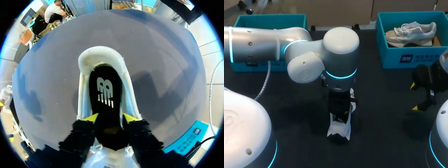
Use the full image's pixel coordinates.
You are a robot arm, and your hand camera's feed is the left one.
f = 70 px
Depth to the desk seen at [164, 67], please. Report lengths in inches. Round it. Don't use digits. Seven inches
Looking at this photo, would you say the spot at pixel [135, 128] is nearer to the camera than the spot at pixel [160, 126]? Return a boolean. True
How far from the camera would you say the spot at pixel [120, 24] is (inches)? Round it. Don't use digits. Seven inches
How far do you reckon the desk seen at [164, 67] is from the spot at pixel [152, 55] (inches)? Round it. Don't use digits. Two inches
